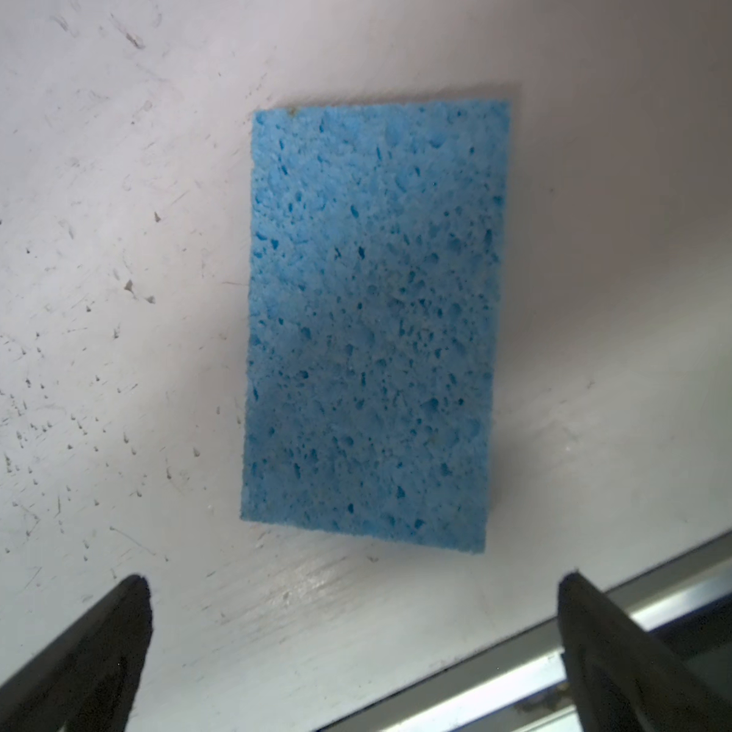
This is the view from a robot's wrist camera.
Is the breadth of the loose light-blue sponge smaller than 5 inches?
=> yep
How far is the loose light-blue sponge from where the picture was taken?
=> 4.7 inches
